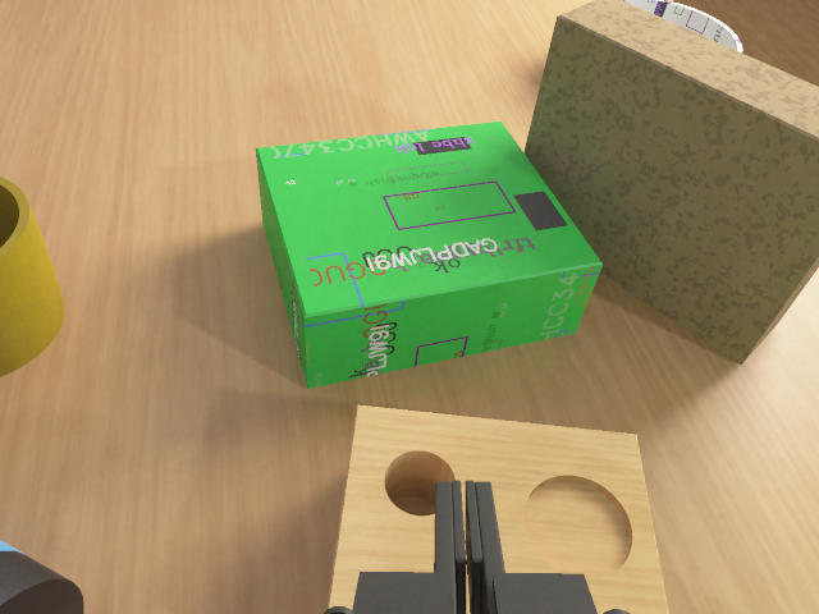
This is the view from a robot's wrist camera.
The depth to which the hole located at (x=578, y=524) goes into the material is 0.003 m.
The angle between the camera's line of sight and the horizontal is 47 degrees.
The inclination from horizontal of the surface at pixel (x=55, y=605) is 90 degrees.
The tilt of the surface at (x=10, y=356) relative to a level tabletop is 86 degrees.
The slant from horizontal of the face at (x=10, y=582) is 43 degrees.
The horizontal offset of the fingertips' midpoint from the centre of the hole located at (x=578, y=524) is 0.042 m.
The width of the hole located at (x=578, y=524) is 0.029 m.
